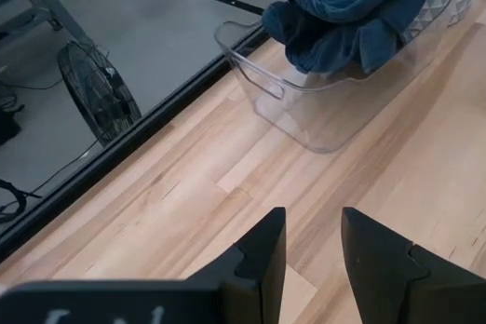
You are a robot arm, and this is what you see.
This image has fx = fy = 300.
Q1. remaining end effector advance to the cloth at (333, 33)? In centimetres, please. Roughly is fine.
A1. 24 centimetres

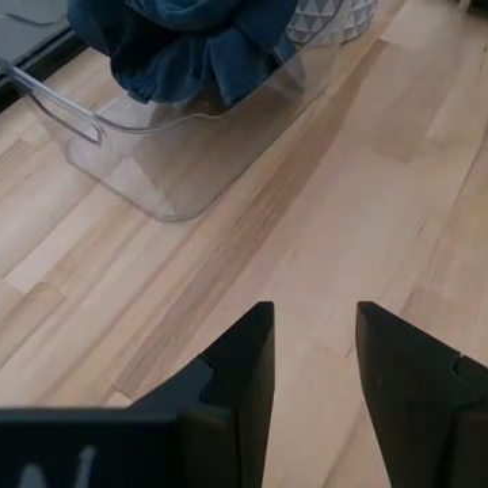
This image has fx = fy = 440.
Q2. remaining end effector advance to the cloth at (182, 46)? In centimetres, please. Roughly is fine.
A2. 23 centimetres

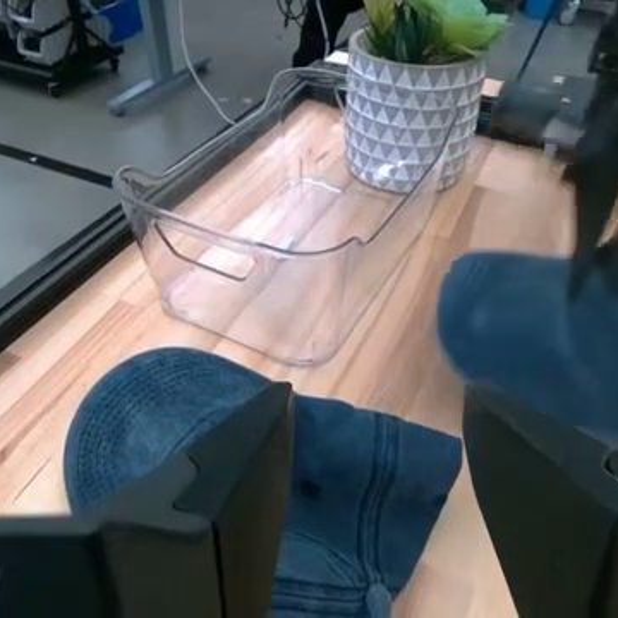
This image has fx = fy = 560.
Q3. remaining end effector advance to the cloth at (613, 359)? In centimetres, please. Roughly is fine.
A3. 19 centimetres

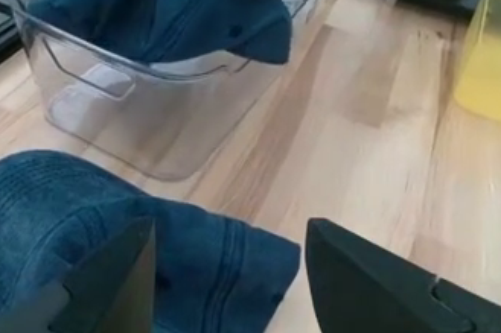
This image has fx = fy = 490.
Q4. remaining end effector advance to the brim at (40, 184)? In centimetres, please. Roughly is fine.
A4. 19 centimetres

